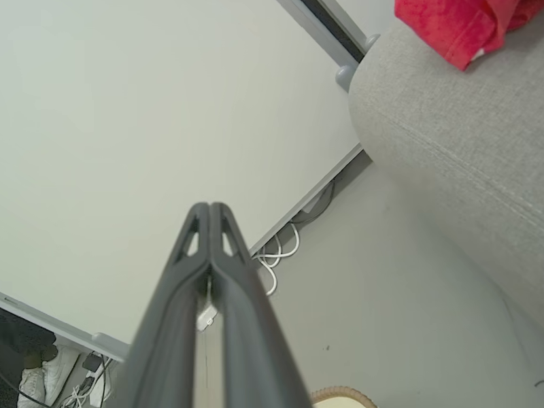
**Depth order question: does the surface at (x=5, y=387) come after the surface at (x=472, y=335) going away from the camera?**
yes

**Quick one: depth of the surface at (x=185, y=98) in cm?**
66.3 centimeters

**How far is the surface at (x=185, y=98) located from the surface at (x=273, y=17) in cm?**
22.8 centimeters

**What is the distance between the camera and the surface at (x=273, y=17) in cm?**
63.4 centimeters

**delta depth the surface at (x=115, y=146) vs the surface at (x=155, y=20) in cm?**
9.1 centimeters

